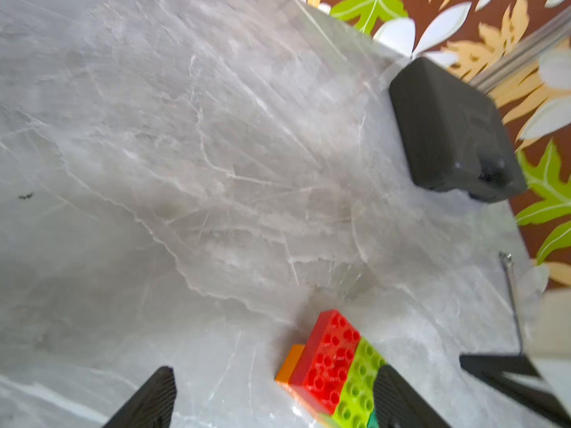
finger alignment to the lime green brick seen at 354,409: Right 2.3 inches, then down 4.4 inches
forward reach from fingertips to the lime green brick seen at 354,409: 2.3 inches
